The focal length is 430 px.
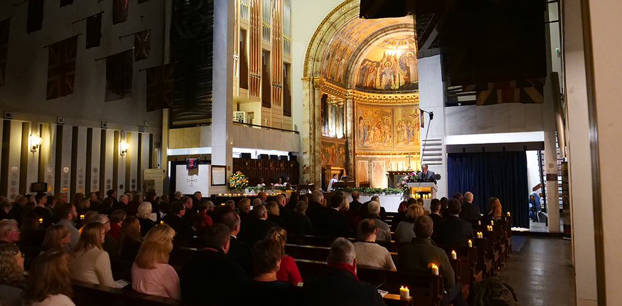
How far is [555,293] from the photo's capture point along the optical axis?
5.79m

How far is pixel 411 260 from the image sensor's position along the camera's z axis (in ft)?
12.9

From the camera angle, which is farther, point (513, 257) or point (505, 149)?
point (505, 149)

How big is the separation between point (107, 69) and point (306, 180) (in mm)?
9799

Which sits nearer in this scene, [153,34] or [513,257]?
[513,257]

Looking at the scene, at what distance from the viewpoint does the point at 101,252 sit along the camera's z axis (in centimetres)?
340

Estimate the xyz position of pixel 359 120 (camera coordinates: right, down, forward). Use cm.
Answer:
(263, -180, 2333)

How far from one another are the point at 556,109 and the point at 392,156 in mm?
12094

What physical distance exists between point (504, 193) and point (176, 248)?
11.0m

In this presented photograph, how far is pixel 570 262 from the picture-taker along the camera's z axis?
7.85 m

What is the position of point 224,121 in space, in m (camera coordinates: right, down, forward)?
(-3.16, -1.16, 15.68)

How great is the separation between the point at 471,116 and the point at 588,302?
31.3ft

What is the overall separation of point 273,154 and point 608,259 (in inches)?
696

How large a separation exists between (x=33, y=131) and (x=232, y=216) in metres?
11.8

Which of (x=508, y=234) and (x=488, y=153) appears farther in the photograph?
(x=488, y=153)

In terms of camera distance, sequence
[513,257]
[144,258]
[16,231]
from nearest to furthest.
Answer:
[144,258], [16,231], [513,257]

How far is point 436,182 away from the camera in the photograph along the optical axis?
1381 cm

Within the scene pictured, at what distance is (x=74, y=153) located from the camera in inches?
557

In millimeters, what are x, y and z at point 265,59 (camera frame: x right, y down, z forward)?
(-2077, -4268, 19406)

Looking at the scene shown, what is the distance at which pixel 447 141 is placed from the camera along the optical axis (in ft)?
45.8

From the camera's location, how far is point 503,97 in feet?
32.5

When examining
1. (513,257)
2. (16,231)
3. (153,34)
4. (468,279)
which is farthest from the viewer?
(153,34)

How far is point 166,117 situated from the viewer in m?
17.3
